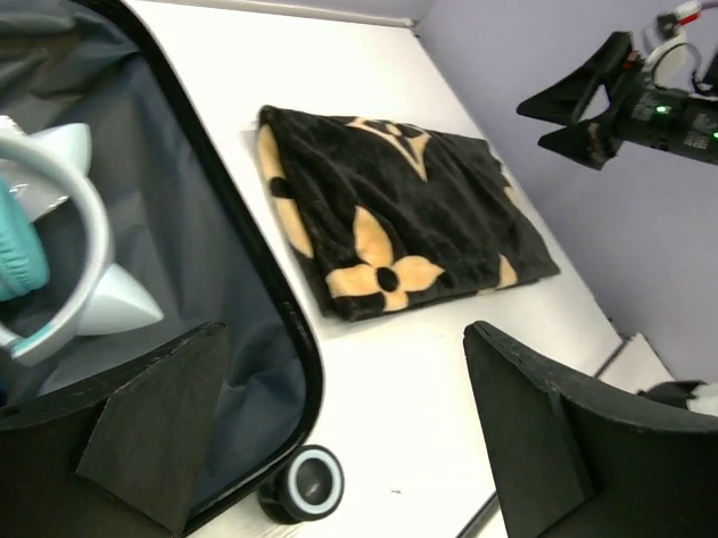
From the viewpoint of this photo, pixel x=282, y=506 is 32.3cm away.
Between pixel x=310, y=23 and pixel x=376, y=175, the nearer to the camera turns out to be pixel x=376, y=175.
Between pixel x=228, y=490 and pixel x=198, y=267, the more distant from the lens is pixel x=198, y=267.
As far as I can tell, pixel x=16, y=345 is 25.4cm from the camera.
